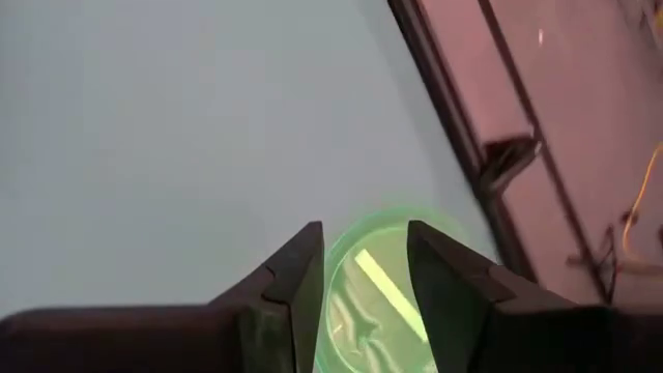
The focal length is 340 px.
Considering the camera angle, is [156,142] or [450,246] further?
[156,142]

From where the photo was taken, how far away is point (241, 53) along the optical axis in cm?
23.9

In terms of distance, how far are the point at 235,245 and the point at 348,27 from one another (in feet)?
0.633

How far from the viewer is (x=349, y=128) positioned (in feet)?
0.882

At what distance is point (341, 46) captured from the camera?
0.270 meters

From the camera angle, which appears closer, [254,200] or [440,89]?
[254,200]

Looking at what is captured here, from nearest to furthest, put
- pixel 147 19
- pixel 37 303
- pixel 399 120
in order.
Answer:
pixel 37 303 < pixel 147 19 < pixel 399 120

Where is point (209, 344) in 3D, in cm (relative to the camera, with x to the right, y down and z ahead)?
(-1.2, 1.6, 3.4)

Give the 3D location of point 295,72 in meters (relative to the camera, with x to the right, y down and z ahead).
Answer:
(-0.026, -0.086, 0.254)

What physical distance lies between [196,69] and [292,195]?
108 millimetres

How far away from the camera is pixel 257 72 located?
0.795 feet

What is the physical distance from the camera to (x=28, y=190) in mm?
187

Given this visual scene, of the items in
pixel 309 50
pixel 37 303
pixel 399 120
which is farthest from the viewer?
pixel 399 120

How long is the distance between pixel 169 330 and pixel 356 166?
0.789ft

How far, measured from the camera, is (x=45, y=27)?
0.638 ft

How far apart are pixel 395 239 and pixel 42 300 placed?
0.235 meters

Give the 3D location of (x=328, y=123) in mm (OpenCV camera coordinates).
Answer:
(-1, -48, 262)

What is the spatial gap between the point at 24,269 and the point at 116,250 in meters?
0.044

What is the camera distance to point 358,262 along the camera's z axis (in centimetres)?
26.4

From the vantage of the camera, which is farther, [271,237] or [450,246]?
[271,237]

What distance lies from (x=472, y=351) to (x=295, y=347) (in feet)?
0.113

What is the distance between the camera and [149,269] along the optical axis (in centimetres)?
20.8

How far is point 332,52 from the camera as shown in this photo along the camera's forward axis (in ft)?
0.874
